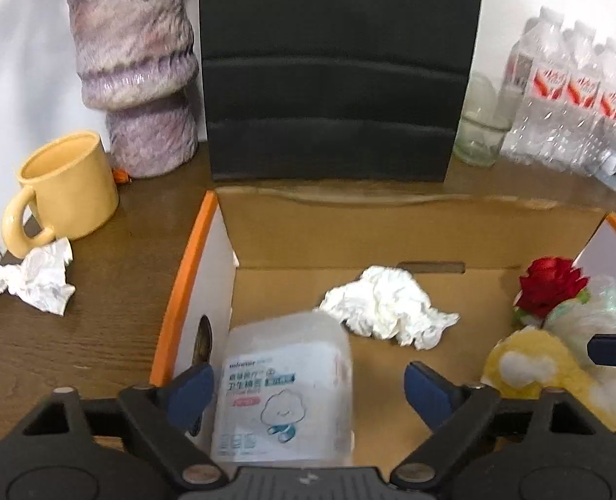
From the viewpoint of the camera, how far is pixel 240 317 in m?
0.246

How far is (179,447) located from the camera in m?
0.064

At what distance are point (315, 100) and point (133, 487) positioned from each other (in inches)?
13.43

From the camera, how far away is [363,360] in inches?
8.79

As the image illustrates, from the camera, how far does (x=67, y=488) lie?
0.141 ft

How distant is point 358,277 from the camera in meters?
0.275

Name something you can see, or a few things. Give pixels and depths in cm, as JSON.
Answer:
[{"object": "plastic pack", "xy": [284, 390], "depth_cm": 15.5}, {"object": "yellow mug", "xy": [66, 189], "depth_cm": 28.0}]

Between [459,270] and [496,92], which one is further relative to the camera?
[496,92]

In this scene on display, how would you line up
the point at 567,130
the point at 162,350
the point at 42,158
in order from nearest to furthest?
the point at 162,350, the point at 42,158, the point at 567,130

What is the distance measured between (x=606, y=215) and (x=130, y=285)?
0.410 metres

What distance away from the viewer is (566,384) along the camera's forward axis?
0.481ft

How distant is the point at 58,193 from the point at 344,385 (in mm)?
294

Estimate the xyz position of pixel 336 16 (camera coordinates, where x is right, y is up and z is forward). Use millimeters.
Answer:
(25, 209, 279)

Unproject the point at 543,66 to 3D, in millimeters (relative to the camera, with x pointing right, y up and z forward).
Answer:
(289, 235, 344)

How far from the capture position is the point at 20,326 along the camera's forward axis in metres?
0.234

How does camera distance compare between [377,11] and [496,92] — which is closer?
[377,11]

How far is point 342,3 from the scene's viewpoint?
27.1cm

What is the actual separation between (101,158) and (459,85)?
0.356 m
